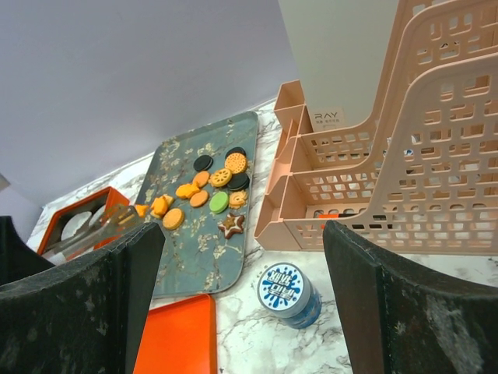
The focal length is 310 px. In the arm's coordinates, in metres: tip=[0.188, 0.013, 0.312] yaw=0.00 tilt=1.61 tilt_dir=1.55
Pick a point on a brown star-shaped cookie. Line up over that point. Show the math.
Brown star-shaped cookie: at (230, 226)
Going straight down, the gripper lands at: (360, 364)
Error right in the picture ≈ -0.168 m
Error up in the picture ≈ 0.231 m
Picture right, in the arm's axes = (cos(yaw), sin(yaw)) = (cos(0.00), sin(0.00)) = (1.000, 0.000)
Picture up, in the arm's axes = (-sin(yaw), cos(yaw)) = (0.000, 1.000)
Move = error right × picture right + error up × picture up = -0.168 × (1.000, 0.000) + 0.231 × (0.000, 1.000) = (-0.168, 0.231) m
Goal = tip + move = (0.188, 0.013) + (-0.168, 0.231) = (0.020, 0.244) m
Length of the move = √((-0.168)² + 0.231²) = 0.286 m
Lined up to begin with (within 0.02 m)? 0.286 ≥ 0.02, so no
